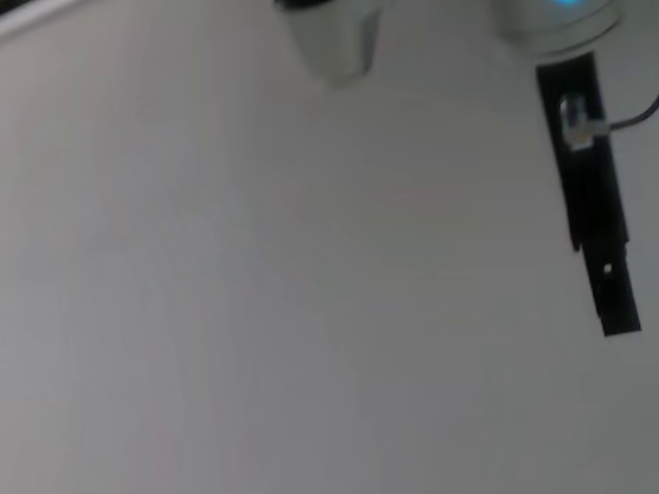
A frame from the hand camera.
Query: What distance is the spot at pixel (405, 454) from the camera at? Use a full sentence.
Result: Judging by eye, the spot at pixel (405, 454) is 22.4 inches from the camera.
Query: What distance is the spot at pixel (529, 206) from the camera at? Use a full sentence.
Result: Judging by eye, the spot at pixel (529, 206) is 25.0 inches from the camera.
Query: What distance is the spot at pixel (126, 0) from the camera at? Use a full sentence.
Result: Judging by eye, the spot at pixel (126, 0) is 40.5 inches from the camera.
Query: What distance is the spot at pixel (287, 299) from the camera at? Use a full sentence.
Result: Judging by eye, the spot at pixel (287, 299) is 27.0 inches from the camera.
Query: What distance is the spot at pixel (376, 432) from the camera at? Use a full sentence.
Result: Judging by eye, the spot at pixel (376, 432) is 23.1 inches from the camera.
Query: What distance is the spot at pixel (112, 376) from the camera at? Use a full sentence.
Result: Judging by eye, the spot at pixel (112, 376) is 28.5 inches from the camera.
